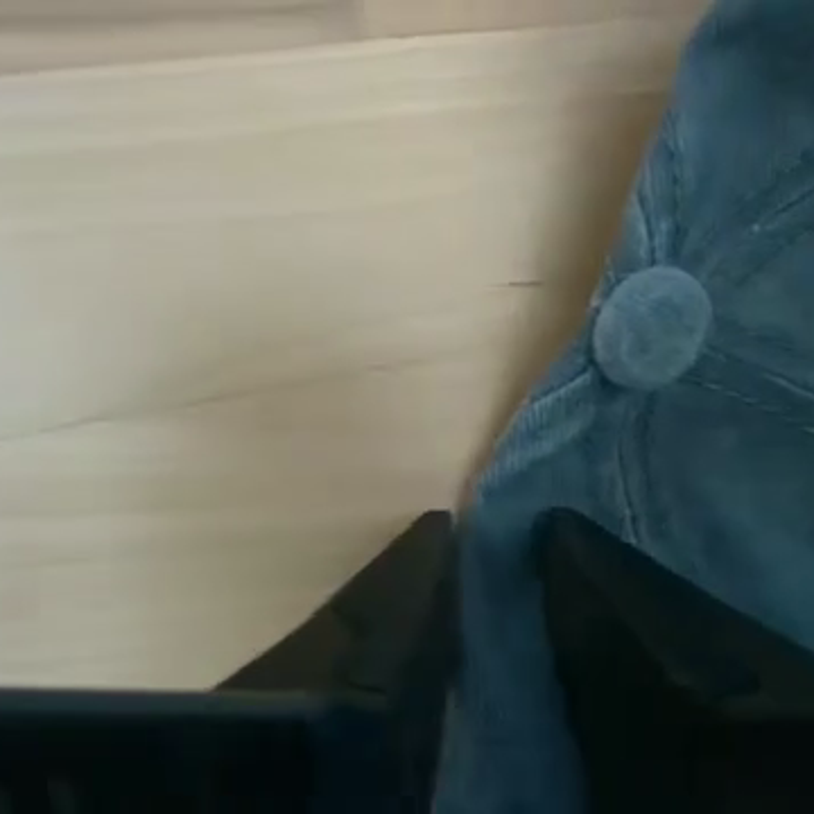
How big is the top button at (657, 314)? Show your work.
Actual size ≈ 1.9 cm
Edge pixels: (622, 386), (679, 270)
Apparent size = sqrt((679 - 622)^2 + (386 - 270)^2) = 129 px
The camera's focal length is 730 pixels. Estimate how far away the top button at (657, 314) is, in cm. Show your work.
Depth = focal length * actual size / apparent size = 730 * 1.9 / 129 = 10.8 cm
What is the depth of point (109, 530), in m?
0.095
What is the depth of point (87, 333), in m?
0.094
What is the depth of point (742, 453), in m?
0.111
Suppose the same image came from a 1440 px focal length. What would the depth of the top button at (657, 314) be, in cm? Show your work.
Depth = focal length * actual size / apparent size = 1440 * 1.9 / 129 = 21.2 cm
